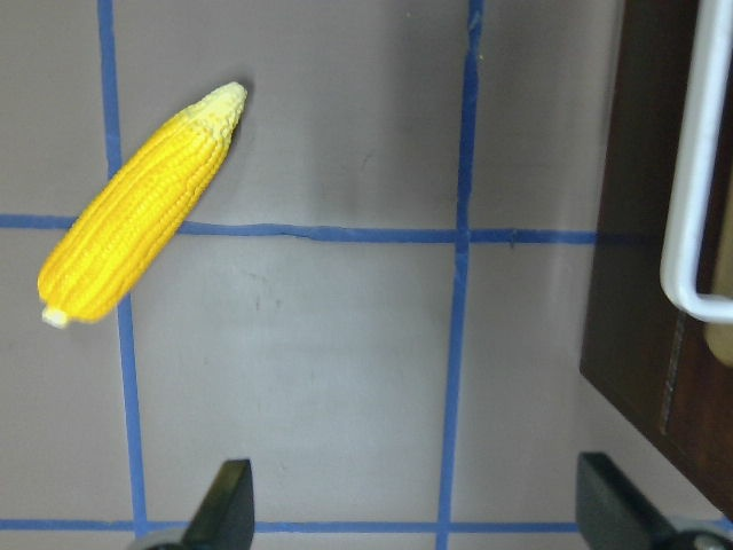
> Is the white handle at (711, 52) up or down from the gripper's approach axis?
Up.
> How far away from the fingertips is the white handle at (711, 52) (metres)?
Approximately 0.222 metres.
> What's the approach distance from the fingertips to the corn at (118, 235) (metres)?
Approximately 0.170 metres.
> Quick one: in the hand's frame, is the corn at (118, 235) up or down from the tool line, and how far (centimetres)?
6.5 centimetres up.
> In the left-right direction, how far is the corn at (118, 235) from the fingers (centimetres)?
16.5 centimetres left.
